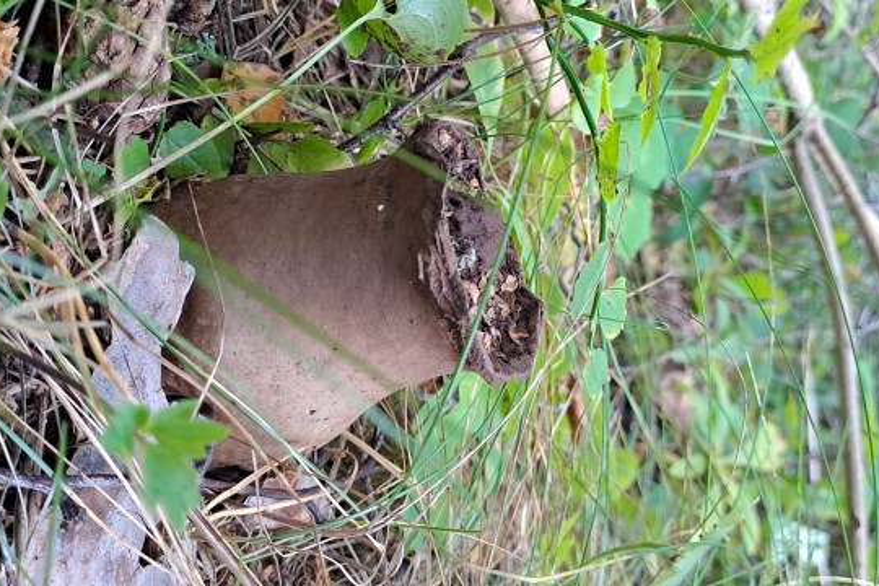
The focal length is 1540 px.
Guess how far the brown mushroom cap at pixel (347,288) is from the lens. I need it in cm.
39.4
Distance of the green leaf at pixel (165,453) from the lens? I need it in cm.
32.2
How far away from the viewer does the thin twig at pixel (438,80) sit? I need it in cm.
47.3
Tell me how far into the scene the spot at (158,461) sits, measured from the camera. I need it in cm.
32.2
